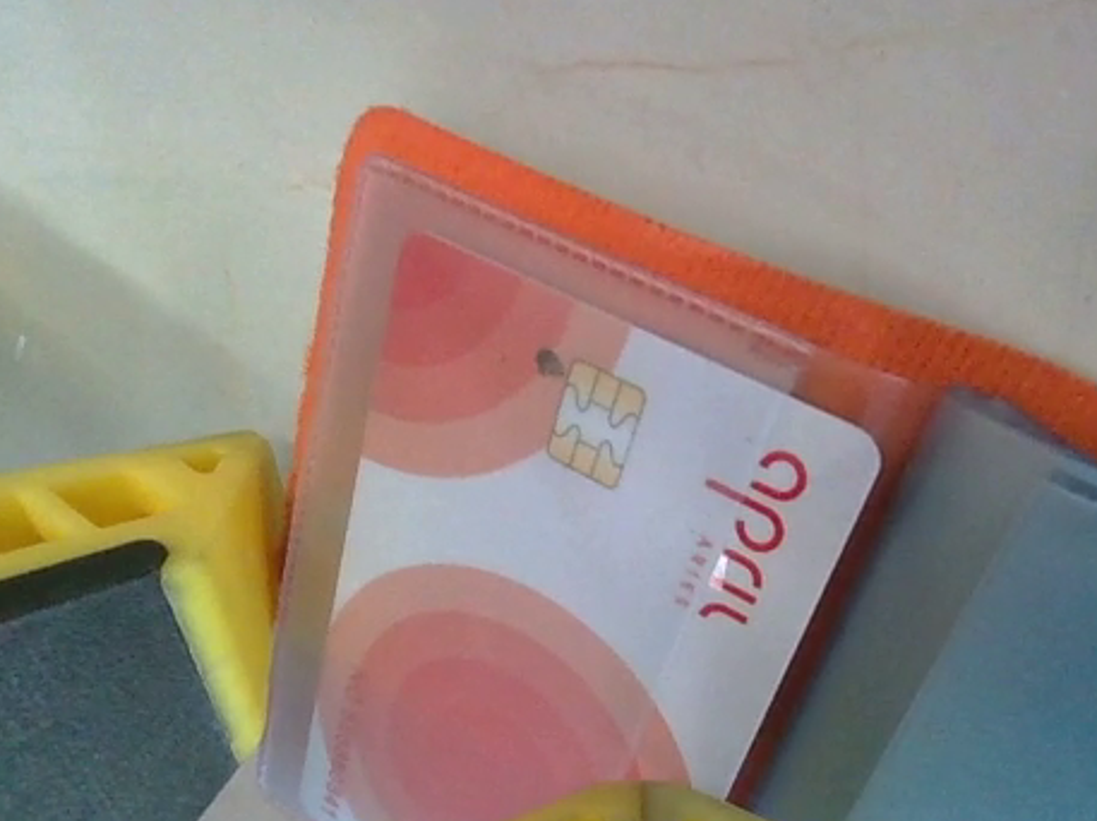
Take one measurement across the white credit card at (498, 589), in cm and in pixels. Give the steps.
Actual span ≈ 5.4 cm
Endpoints: (349, 522), (767, 711)
Span in pixels = √((767 - 349)² + (711 - 522)²) = 459 px
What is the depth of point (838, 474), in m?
0.09
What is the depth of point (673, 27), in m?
0.10
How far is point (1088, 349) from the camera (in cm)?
8.3
